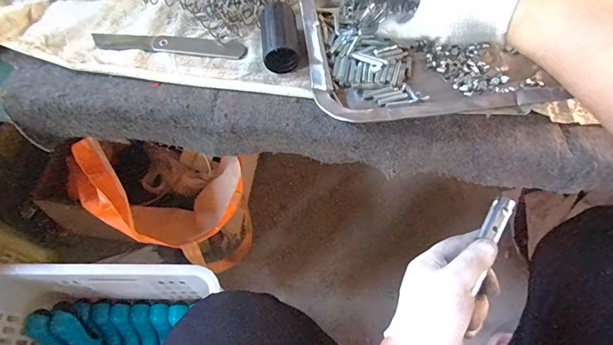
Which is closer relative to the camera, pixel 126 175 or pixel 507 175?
pixel 507 175

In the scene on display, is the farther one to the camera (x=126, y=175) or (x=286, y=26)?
(x=126, y=175)

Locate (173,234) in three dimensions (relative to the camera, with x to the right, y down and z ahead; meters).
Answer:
(-0.225, 0.106, 0.635)

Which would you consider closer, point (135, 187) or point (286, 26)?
point (286, 26)

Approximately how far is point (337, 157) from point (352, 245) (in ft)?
1.942

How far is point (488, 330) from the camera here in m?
0.819

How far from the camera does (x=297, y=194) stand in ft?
3.126

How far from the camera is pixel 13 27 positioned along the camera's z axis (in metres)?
0.362

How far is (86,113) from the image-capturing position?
34.8 centimetres

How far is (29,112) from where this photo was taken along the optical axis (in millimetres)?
354

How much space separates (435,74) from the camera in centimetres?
35.6

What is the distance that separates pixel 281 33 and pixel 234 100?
7.3 cm

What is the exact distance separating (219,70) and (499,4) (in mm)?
240

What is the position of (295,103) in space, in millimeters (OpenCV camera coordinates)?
(-10, -62, 338)

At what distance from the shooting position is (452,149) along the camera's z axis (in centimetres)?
32.5

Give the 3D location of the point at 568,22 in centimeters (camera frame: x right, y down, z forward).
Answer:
(17.7, -10.1, 25.4)

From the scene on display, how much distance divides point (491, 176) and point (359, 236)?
589mm

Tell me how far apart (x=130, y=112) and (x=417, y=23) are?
265mm

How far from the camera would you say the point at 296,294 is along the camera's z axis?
0.837 meters

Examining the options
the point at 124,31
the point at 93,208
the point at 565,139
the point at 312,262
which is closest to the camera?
the point at 565,139

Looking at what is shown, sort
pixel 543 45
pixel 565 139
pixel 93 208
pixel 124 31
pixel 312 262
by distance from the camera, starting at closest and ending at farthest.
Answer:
pixel 543 45 < pixel 565 139 < pixel 124 31 < pixel 93 208 < pixel 312 262

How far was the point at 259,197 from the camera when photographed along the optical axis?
3.043 feet

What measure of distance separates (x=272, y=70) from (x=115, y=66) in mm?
148
